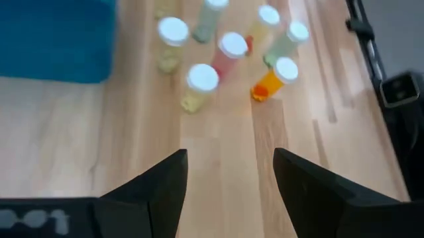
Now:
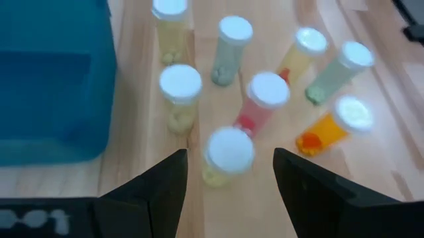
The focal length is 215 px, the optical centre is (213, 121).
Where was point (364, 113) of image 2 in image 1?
[295, 69]
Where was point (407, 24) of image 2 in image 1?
[349, 17]
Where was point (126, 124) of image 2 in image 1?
[124, 61]
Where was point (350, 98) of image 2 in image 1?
[288, 59]
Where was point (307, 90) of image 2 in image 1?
[264, 56]
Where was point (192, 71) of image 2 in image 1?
[182, 23]
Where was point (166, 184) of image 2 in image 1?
on the gripper
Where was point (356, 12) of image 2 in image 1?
[315, 2]
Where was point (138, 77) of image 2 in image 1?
[134, 26]
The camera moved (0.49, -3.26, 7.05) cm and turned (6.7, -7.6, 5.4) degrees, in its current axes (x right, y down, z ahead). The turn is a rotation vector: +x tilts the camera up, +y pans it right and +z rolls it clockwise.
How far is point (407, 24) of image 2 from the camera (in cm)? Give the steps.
Same point in image 1: (349, 17)
Lens distortion: small
With the camera's turn undone = (349, 17) rotated by (-6.7, 7.6, -5.4) degrees = (374, 25)
Disparity in x = 374 - 407 = -33 px
Pixels from centre = 374 - 213 = 161 px
Depth = (focal length * move right - pixels from centre * move ahead) / disparity = (215 * 0.49 - 161 * 7.05) / (-33) = (105.35 - 1135.05) / (-33) = -1029.7 / (-33) = 31.2 cm
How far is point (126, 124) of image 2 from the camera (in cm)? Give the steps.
Same point in image 1: (124, 61)
Lens distortion: small
With the camera's turn undone = (124, 61) rotated by (-6.7, 7.6, -5.4) degrees = (154, 96)
Disparity in x = 154 - 126 = 28 px
Pixels from centre = 154 - 213 = -59 px
Depth = (focal length * move right - pixels from centre * move ahead) / disparity = (215 * 0.49 - (-59) * 7.05) / 28 = (105.35 - (-415.95)) / 28 = 521.3 / 28 = 18.6 cm
